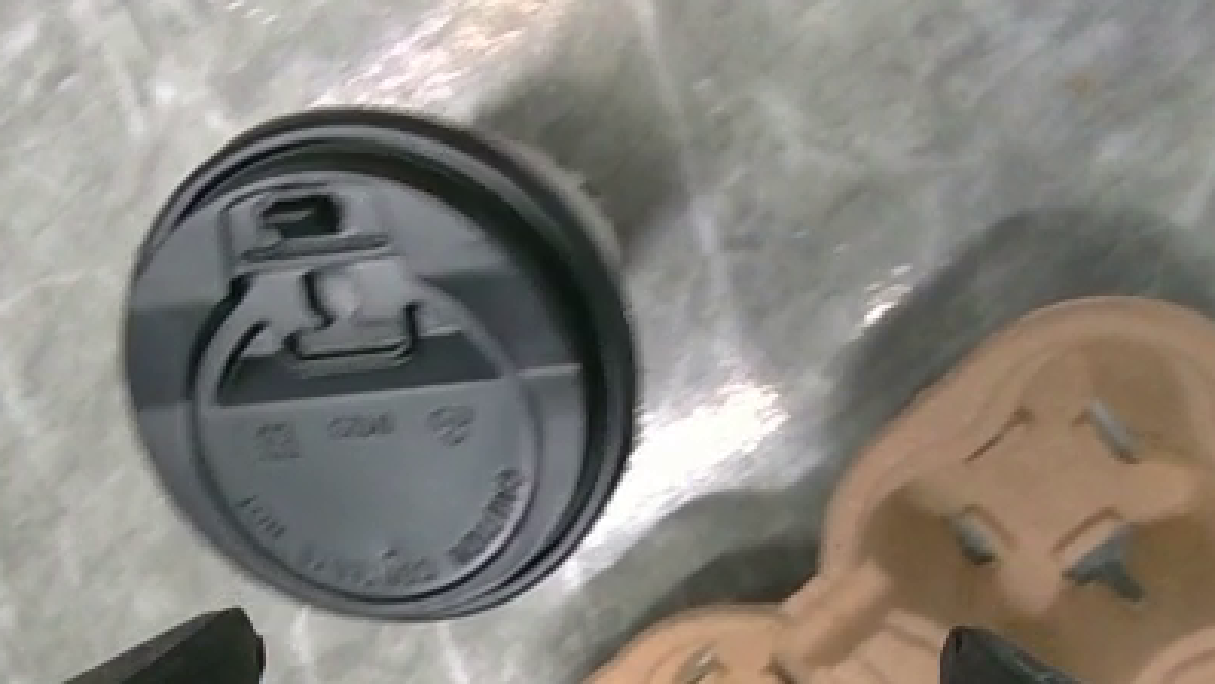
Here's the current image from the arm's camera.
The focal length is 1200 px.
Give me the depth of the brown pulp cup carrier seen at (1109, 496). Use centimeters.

31.3 centimeters

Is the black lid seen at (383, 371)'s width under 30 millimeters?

no

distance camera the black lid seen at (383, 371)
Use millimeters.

194 millimeters

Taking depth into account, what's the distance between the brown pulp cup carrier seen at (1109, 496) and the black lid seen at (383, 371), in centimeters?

20.4 centimeters

